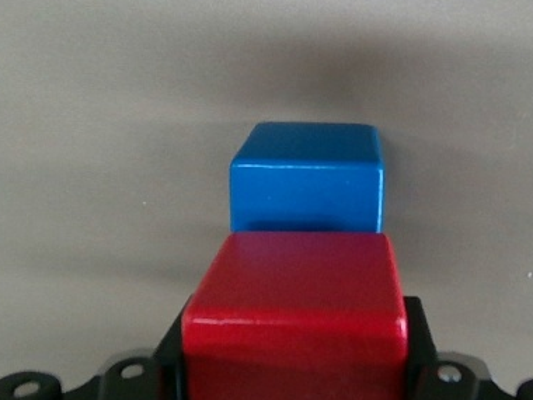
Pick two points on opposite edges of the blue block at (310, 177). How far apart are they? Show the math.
True span ≈ 4.8 cm
Edge pixels: (230, 176), (383, 178)
Apparent span = √((383 − 230)² + (178 − 176)²) = 153 px
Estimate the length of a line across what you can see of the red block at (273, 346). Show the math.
True span ≈ 5.0 cm
Edge pixels: (184, 346), (406, 346)
Apparent span = 406 − 184 = 222 px
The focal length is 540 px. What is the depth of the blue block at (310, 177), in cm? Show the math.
Depth = focal length × true span / apparent span = 540 × 4.8 / 153 = 16.9 cm
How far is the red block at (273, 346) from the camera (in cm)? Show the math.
Depth = focal length × true span / apparent span = 540 × 5.0 / 222 = 12.2 cm
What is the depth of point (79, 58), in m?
0.211
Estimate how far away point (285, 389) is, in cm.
12.5
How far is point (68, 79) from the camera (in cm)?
21.3
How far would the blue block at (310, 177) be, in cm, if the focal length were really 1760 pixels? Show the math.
Depth = focal length × true span / apparent span = 1760 × 4.8 / 153 = 55.2 cm
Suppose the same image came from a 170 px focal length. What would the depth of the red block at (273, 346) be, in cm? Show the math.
Depth = focal length × true span / apparent span = 170 × 5.0 / 222 = 3.8 cm
